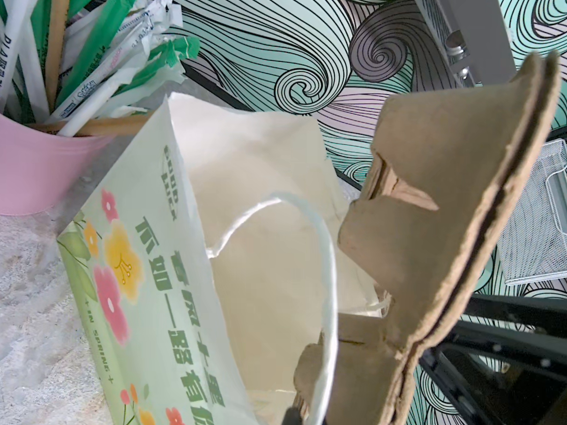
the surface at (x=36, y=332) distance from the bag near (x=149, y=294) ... 7 in
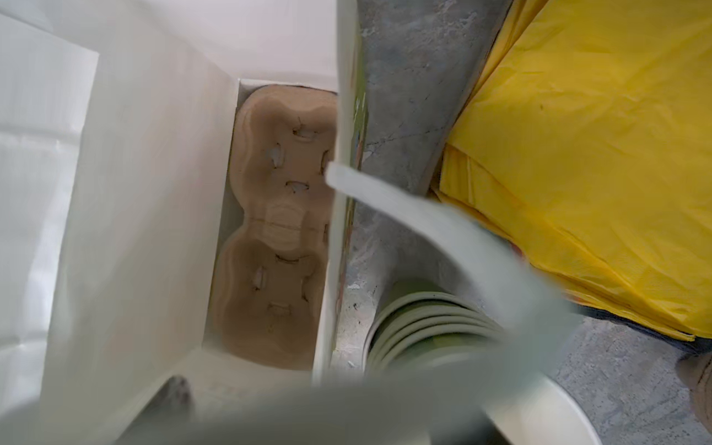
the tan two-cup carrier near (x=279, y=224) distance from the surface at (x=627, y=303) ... 10 in
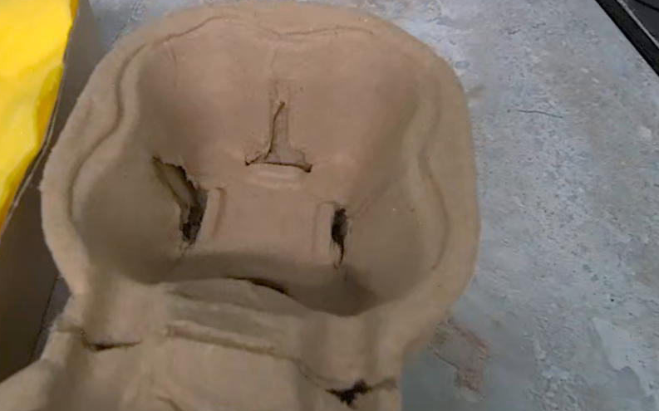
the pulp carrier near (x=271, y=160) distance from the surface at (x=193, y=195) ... 1 in
